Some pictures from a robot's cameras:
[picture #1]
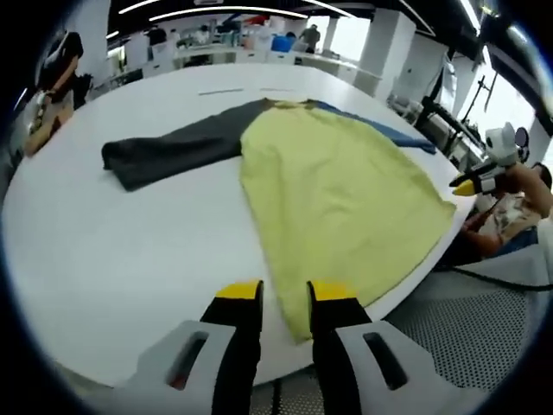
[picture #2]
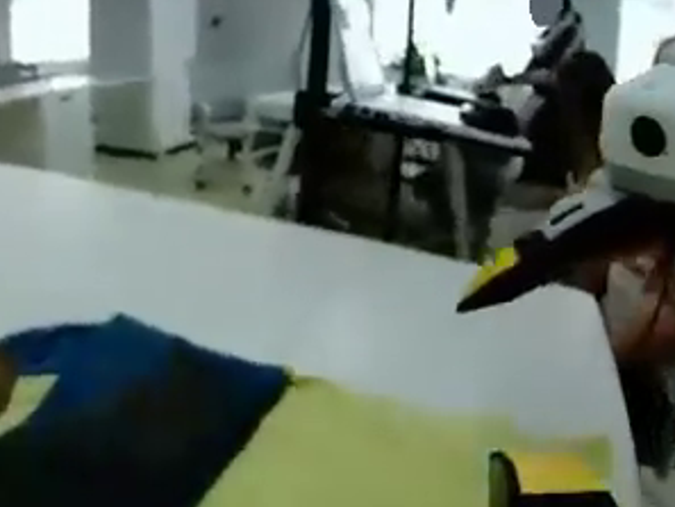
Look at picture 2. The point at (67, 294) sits 14.9 inches from the camera.
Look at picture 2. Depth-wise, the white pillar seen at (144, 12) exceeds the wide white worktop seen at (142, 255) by 110.0 inches.
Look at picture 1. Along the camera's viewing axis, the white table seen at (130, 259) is 5.4 inches out.
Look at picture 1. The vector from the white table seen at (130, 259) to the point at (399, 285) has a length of 11.6 inches.
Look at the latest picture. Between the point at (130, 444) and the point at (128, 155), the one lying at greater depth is the point at (128, 155).
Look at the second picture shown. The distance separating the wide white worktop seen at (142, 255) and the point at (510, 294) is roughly 14.3 inches.
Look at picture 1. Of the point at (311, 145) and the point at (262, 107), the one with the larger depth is the point at (262, 107).
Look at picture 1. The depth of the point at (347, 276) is 6.4 inches.
